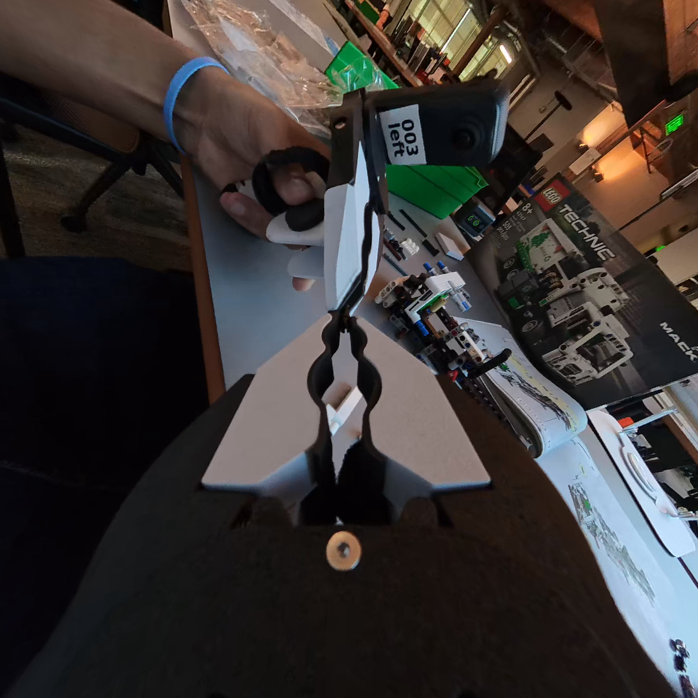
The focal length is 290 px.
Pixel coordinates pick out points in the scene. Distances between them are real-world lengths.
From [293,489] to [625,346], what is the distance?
516 mm

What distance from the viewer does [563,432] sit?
0.35 meters

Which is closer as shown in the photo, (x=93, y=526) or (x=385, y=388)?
(x=385, y=388)

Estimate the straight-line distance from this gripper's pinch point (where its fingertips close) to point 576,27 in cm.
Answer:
799.0

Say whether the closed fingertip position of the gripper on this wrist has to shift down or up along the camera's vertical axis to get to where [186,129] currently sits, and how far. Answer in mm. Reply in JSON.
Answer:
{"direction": "up", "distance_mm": 145}

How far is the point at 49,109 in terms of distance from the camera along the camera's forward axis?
0.24 meters

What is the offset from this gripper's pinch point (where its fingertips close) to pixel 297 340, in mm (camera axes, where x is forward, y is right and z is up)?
(-38, -19, -12)

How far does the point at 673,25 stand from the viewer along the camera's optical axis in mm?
3817

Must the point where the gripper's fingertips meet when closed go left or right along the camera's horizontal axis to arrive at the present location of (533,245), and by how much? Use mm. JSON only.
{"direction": "right", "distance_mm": 319}

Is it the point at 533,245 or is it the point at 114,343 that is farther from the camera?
the point at 533,245

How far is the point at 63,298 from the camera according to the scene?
10.25 inches

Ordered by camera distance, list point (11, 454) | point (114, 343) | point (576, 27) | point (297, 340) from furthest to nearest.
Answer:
1. point (576, 27)
2. point (114, 343)
3. point (11, 454)
4. point (297, 340)

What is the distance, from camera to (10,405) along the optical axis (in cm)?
19.1

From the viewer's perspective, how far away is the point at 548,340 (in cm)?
47.5

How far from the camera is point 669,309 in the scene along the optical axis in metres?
0.37

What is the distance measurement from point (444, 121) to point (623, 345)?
1.332 feet

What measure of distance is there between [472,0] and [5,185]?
24.702 feet

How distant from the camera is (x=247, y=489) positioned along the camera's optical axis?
0.207 feet

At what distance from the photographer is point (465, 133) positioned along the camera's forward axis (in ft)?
0.63

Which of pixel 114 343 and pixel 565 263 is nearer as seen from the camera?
pixel 114 343

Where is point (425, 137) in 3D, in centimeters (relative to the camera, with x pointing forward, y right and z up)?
(20.6, 5.4, 14.9)

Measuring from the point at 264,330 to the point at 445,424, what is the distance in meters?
0.15

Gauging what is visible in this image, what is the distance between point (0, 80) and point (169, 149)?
117.2 cm

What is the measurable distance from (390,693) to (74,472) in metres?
0.26

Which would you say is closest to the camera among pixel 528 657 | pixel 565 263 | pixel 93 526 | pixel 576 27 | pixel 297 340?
pixel 528 657

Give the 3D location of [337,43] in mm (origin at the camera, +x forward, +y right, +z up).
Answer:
(914, -37, 954)

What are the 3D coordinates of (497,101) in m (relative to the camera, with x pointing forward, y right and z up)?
(0.174, 0.089, 0.147)
